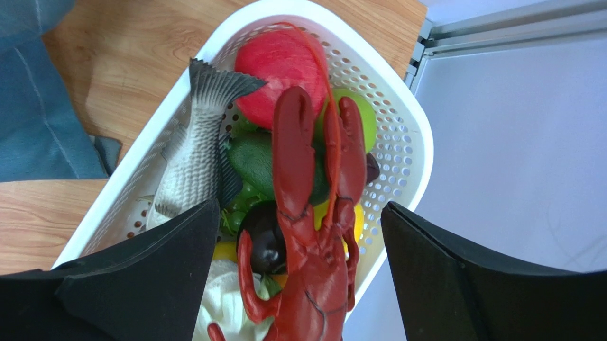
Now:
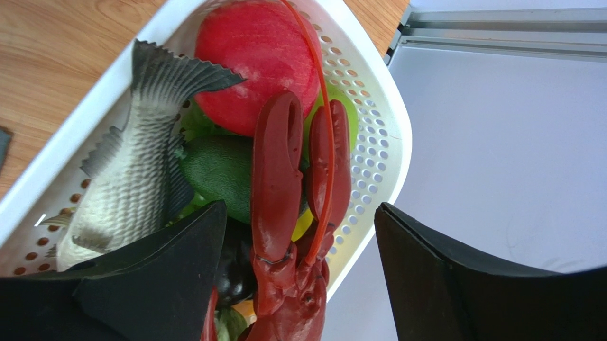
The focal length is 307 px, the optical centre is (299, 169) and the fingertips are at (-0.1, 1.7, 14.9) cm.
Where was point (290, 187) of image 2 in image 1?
[302, 157]
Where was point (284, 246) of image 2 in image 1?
[301, 204]
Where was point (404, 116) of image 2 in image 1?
[418, 110]
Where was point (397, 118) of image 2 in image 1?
[411, 112]
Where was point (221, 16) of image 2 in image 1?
[250, 43]
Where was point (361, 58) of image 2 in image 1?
[366, 63]
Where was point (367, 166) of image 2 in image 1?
[396, 163]
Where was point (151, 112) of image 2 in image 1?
[204, 112]
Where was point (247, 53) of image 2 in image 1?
[268, 64]
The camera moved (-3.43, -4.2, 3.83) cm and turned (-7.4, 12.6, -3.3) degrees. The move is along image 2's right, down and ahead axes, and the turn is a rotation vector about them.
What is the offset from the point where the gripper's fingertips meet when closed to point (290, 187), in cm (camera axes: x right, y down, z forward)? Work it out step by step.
Match in image 1: (302, 157)
Lens distortion: small
With the camera's turn undone = (302, 157) rotated by (7.4, -12.6, 3.3) degrees = (235, 114)
Shift in y = 114 - 187 = -73 px
Pixels from centre = 114 - 169 = -55 px
Depth = (focal length · move down - pixels from centre · move ahead) / shift = (307 · (-4.2) - (-55) · 3.83) / (-73) = (-1289.4 - (-210.65)) / (-73) = -1078.75 / (-73) = 14.8 cm
Right of the camera = (x - centre x) · depth / focal length = (290 - 299) · 14.8 / 307 = -0.4 cm
Down from the camera = (y - centre y) · depth / focal length = (187 - 169) · 14.8 / 307 = 0.9 cm
Offset = (right, down, depth) - fingertips = (-0.4, 0.9, 14.8) - (-0.1, 1.7, 14.9) = (-0.3, -0.8, -0.1) cm
Between the fingers? maybe
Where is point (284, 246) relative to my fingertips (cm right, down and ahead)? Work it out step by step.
Match in image 1: (301, 204)
Lens distortion: small
With the camera's turn undone = (301, 204) rotated by (7.4, -12.6, 3.3) degrees = (232, 162)
Shift in y = 162 - 246 = -84 px
Pixels from centre = 162 - 169 = -7 px
Depth = (focal length · move down - pixels from centre · move ahead) / shift = (307 · (-4.2) - (-7) · 3.83) / (-84) = (-1289.4 - (-26.81)) / (-84) = -1262.59 / (-84) = 15.0 cm
Right of the camera = (x - centre x) · depth / focal length = (284 - 299) · 15.0 / 307 = -0.7 cm
Down from the camera = (y - centre y) · depth / focal length = (246 - 169) · 15.0 / 307 = 3.8 cm
Offset = (right, down, depth) - fingertips = (-0.7, 3.8, 15.0) - (-0.1, 1.7, 14.9) = (-0.6, 2.1, 0.1) cm
Between the fingers? maybe
